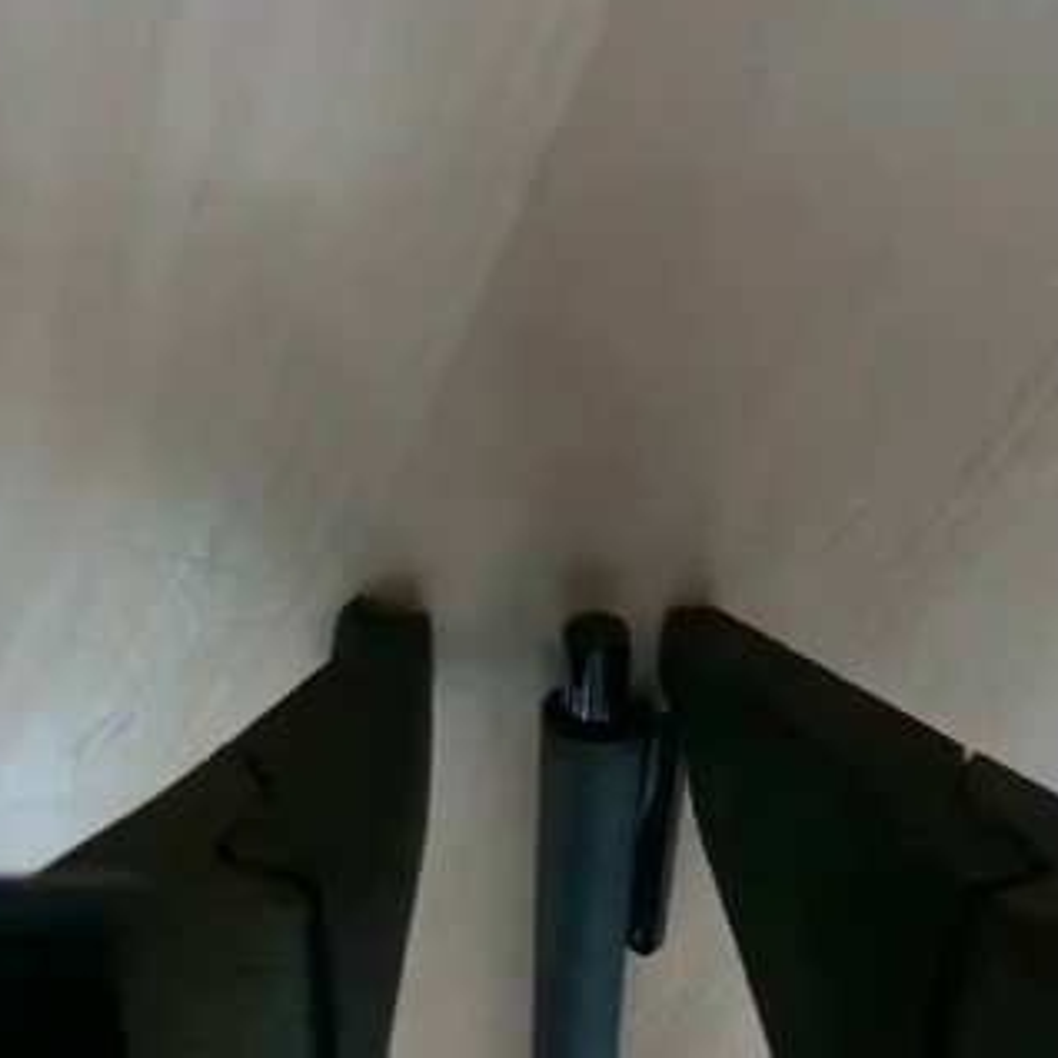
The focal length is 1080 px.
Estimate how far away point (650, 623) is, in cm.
9.4
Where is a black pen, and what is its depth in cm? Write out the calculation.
Pixel: (590, 856)
Endpoints: (541, 834), (667, 837)
Size in pixels = √((667 - 541)² + (837 - 834)²) = 126 px
Physical size ≈ 1.2 cm
Depth = focal length × physical size / size in pixels = 1080 × 1.2 / 126 = 10.3 cm
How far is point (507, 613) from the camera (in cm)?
9.6
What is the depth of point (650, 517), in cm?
9.2
